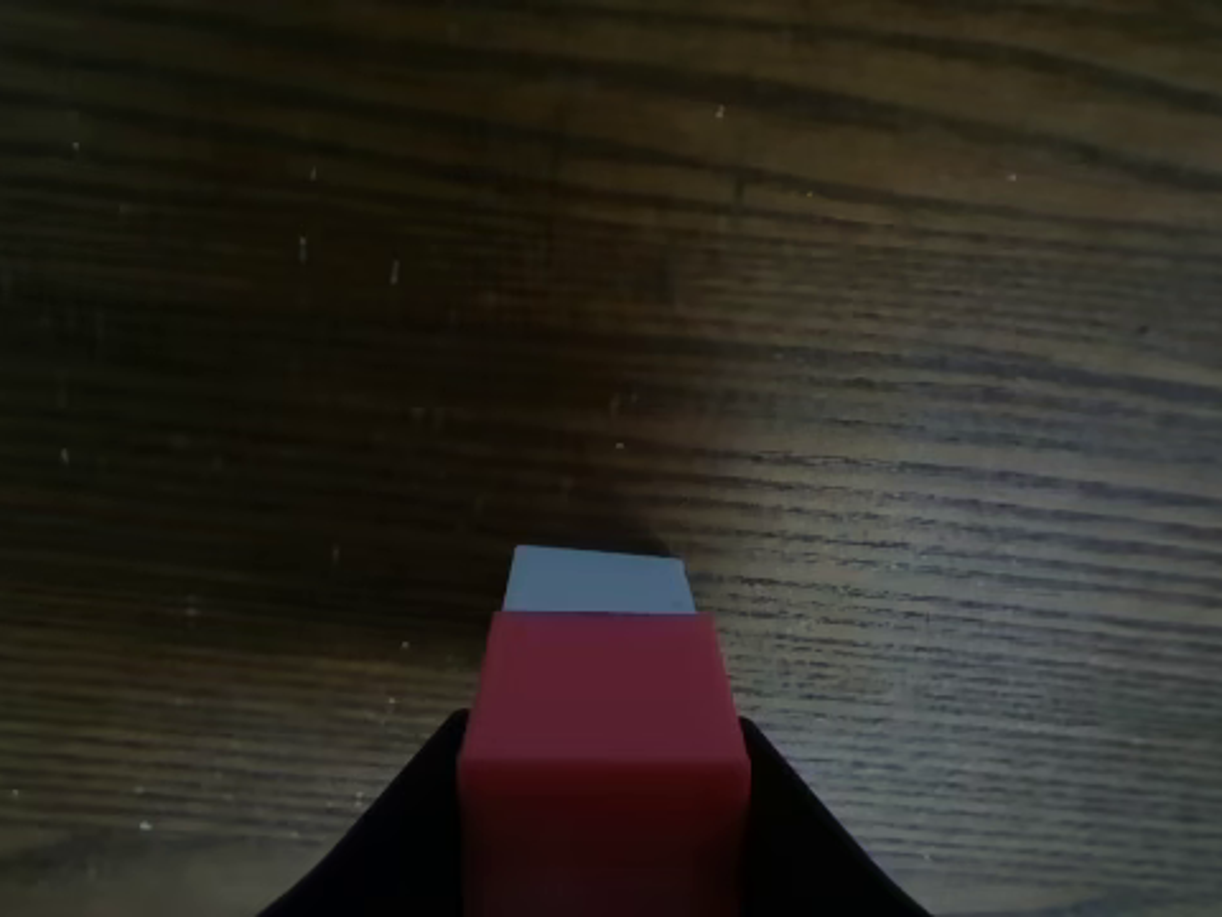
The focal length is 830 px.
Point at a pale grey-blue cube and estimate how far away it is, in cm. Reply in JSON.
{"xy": [607, 584], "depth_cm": 11.7}
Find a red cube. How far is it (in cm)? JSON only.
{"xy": [607, 727], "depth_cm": 7.9}
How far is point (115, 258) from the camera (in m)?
0.115
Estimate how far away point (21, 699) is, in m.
0.131
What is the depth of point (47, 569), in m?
0.126
